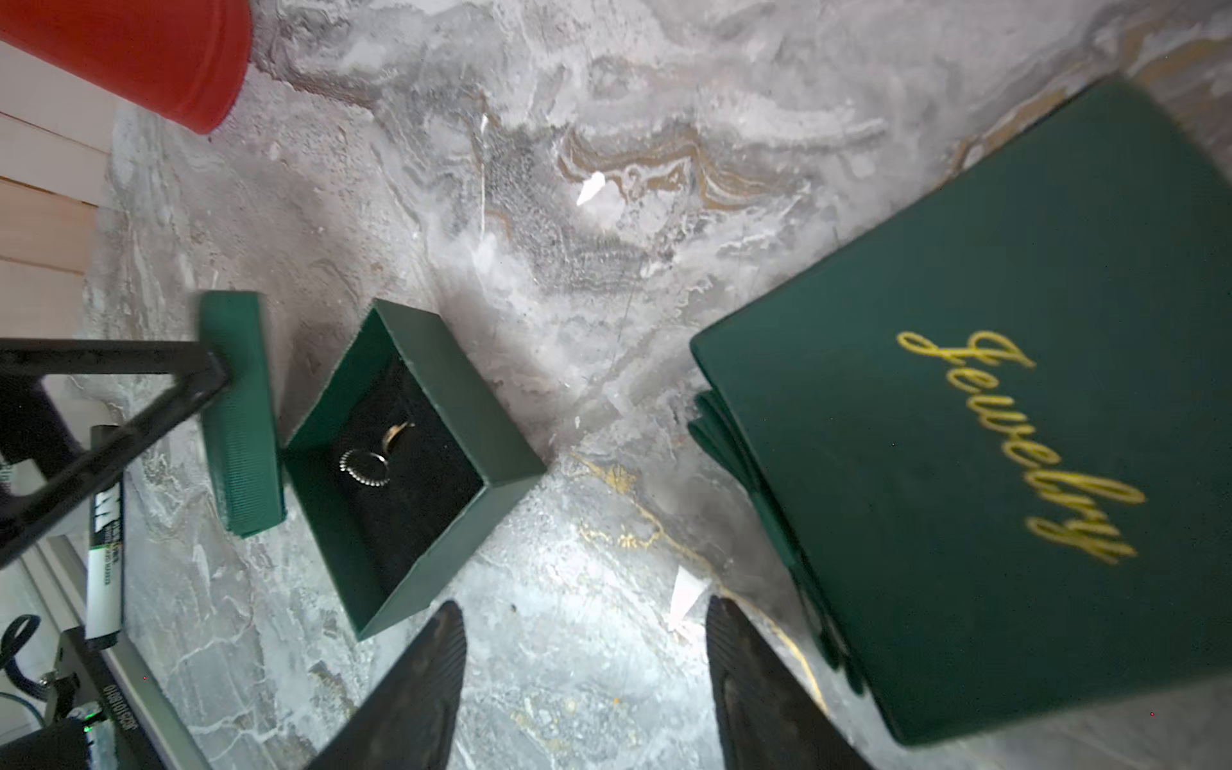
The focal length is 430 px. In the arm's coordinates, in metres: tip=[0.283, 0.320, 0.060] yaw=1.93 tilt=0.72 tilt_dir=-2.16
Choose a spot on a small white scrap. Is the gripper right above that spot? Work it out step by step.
Small white scrap: pixel (690, 584)
Where the gripper would land: (661, 564)
Offset right in the picture ≈ 0.009 m
Offset up in the picture ≈ -0.004 m
Picture right, in the arm's axes = (cos(yaw), sin(yaw)) = (cos(1.93), sin(1.93)) = (-0.352, 0.936)
Picture up, in the arm's axes = (-sin(yaw), cos(yaw)) = (-0.936, -0.352)
Move = offset right × picture right + offset up × picture up = 0.009 × (-0.352, 0.936) + (-0.004) × (-0.936, -0.352) = (0.001, 0.010) m
Target = tip + move = (0.283, 0.320) + (0.001, 0.010) = (0.284, 0.330) m
Length of the move = √(0.001² + 0.010²) = 0.010 m
Lined up (within 0.02 m)? 0.010 < 0.02, so yes
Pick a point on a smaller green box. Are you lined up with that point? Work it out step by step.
Smaller green box: pixel (404, 335)
Where the gripper would land: (661, 564)
Offset right in the picture ≈ -0.081 m
Offset up in the picture ≈ 0.070 m
Picture right, in the arm's axes = (cos(yaw), sin(yaw)) = (cos(1.93), sin(1.93)) = (-0.352, 0.936)
Picture up, in the arm's axes = (-sin(yaw), cos(yaw)) = (-0.936, -0.352)
Move = offset right × picture right + offset up × picture up = -0.081 × (-0.352, 0.936) + 0.070 × (-0.936, -0.352) = (-0.037, -0.100) m
Target = tip + move = (0.283, 0.320) + (-0.037, -0.100) = (0.246, 0.220) m
Length of the move = √((-0.037)² + (-0.100)²) = 0.107 m
Lined up (within 0.02 m)? 0.107 ≥ 0.02, so no
